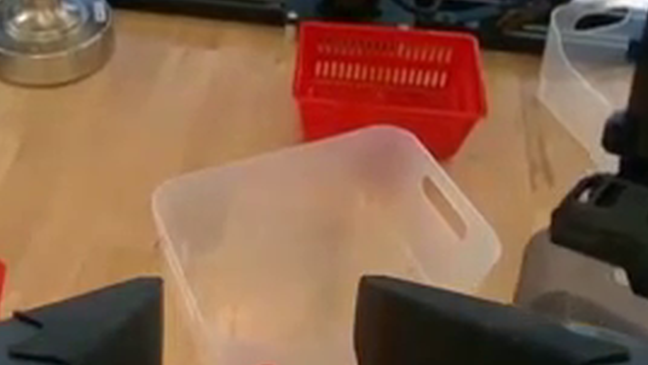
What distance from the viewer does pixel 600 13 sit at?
2.647 feet

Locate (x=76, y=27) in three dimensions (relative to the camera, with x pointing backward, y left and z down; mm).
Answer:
(-726, 238, -149)

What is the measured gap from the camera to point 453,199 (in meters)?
0.565

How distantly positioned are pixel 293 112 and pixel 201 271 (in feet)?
0.703

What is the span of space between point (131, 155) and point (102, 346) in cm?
61.8

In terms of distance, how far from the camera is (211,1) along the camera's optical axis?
83.7 cm

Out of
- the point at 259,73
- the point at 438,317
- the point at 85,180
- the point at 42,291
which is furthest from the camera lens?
the point at 259,73

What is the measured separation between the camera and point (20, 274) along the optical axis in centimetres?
55.3

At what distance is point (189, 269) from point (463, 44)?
32.7 centimetres

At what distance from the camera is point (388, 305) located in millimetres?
98

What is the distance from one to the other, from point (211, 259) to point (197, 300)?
4.3 centimetres

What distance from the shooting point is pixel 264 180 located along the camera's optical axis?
0.569 metres

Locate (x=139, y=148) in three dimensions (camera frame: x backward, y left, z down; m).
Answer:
(-0.674, 0.163, -0.030)

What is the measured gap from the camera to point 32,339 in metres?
0.067

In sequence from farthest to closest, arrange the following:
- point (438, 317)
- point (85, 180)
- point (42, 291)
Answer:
point (85, 180) → point (42, 291) → point (438, 317)

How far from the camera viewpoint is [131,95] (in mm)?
729

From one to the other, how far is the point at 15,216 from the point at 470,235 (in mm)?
345

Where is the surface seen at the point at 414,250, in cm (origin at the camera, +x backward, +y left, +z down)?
(-61.9, -6.6, 5.2)

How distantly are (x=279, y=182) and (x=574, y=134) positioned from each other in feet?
1.027

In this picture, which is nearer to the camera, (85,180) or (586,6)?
(85,180)

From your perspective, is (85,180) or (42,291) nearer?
(42,291)

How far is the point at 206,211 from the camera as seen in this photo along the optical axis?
56.0cm
